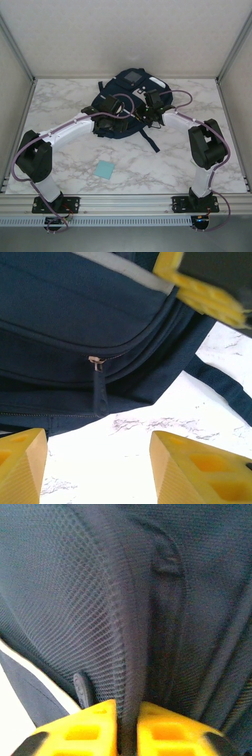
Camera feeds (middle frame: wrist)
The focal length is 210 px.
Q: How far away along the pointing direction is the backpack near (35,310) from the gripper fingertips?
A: 2.0 inches.
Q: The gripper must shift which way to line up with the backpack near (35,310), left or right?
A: Left.
